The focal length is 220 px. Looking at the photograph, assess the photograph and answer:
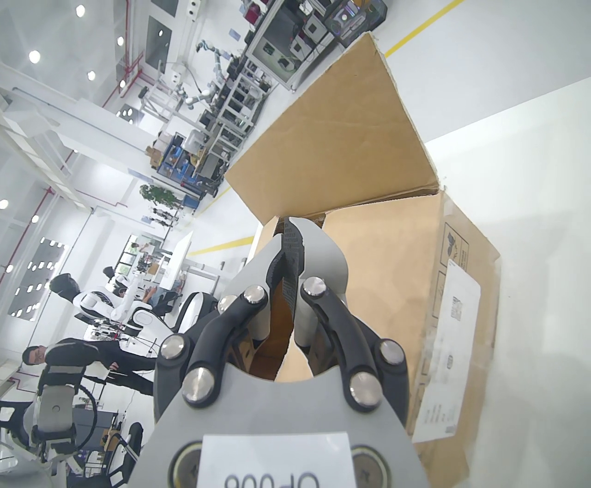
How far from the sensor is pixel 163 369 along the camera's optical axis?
6.2cm

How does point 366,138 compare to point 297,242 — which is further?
point 366,138

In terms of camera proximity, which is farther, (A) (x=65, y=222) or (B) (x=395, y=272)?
(A) (x=65, y=222)

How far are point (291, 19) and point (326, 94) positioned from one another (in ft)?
11.796

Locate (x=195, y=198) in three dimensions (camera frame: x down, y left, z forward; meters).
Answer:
(-1.036, 2.678, 6.215)

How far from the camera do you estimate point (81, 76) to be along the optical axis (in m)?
4.595

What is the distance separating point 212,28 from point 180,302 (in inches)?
226.58

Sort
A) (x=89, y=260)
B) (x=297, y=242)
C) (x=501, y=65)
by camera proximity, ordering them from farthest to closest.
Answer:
(x=89, y=260) → (x=501, y=65) → (x=297, y=242)

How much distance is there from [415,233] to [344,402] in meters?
0.137

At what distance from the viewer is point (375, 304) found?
0.160 metres

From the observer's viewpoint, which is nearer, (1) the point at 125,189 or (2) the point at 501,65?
(2) the point at 501,65

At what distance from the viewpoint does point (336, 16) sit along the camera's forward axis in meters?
2.010

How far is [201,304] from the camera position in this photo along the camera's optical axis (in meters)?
2.168

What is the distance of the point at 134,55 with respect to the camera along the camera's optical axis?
531.5 centimetres

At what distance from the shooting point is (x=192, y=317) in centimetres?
211.3

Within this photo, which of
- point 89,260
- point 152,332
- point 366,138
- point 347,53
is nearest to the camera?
point 347,53

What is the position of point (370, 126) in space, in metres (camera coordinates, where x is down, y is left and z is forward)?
(-0.083, -0.061, 0.166)

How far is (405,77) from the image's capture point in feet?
4.564

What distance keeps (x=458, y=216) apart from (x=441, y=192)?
0.030 metres

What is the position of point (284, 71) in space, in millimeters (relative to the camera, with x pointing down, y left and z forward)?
(-2313, 74, 3036)

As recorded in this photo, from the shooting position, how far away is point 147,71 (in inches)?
220.92

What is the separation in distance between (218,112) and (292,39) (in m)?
2.408

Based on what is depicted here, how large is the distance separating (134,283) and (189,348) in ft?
7.649
